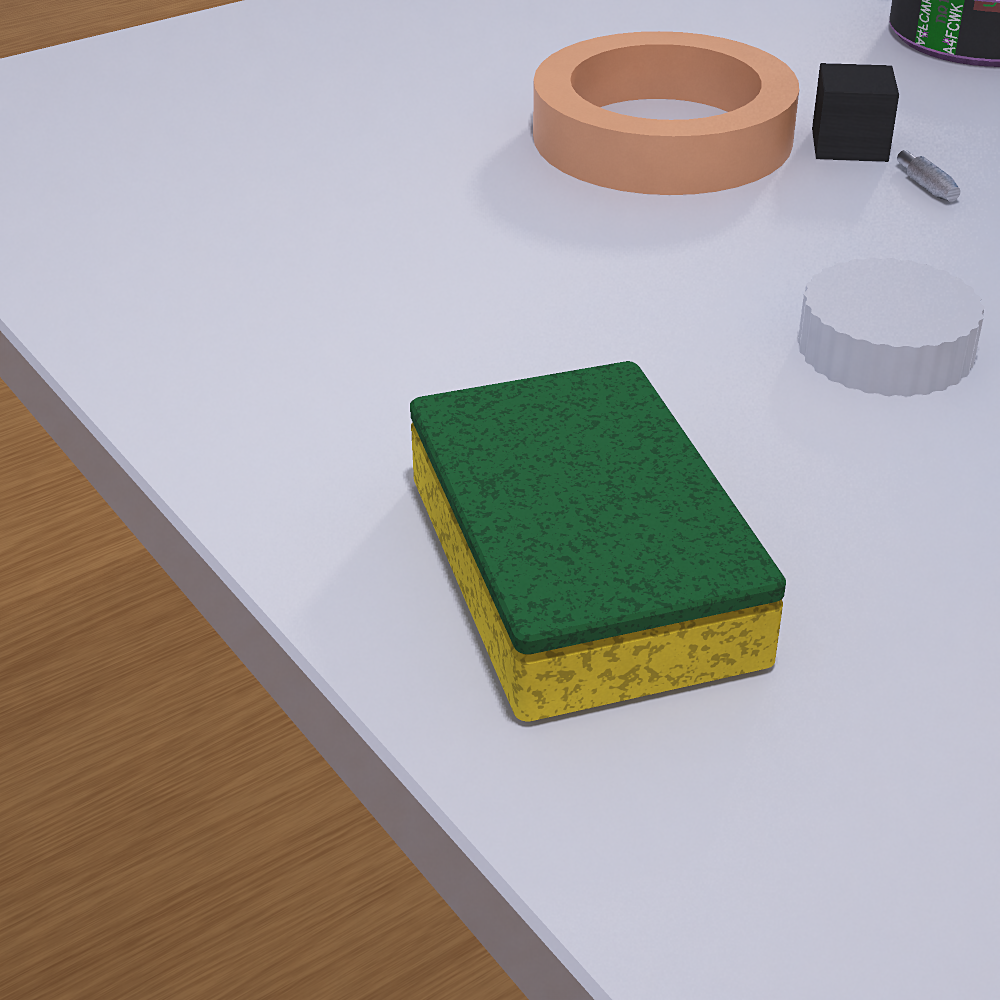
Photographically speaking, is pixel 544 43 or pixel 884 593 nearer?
pixel 884 593

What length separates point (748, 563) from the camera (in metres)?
0.373

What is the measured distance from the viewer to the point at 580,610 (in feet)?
1.180

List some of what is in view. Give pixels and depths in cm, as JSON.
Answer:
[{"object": "cap", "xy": [890, 326], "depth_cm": 47.9}, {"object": "cube", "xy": [855, 112], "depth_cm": 60.1}]

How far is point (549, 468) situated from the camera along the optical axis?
404 mm

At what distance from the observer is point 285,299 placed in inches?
20.89

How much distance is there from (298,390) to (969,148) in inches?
12.00

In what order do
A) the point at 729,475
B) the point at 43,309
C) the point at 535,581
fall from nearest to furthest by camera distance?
the point at 535,581, the point at 729,475, the point at 43,309

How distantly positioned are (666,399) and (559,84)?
0.630ft

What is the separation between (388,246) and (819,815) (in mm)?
290

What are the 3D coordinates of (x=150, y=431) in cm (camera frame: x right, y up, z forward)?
(-10.6, 2.1, 46.9)

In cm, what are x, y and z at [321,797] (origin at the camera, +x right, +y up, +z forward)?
(-15.4, -25.7, 133.8)

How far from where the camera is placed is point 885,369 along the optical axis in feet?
1.562

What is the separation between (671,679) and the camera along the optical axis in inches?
14.74

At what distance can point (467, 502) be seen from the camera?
1.288ft

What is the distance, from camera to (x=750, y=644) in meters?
0.375

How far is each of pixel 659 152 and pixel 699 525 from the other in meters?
0.239

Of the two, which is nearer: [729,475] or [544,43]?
[729,475]
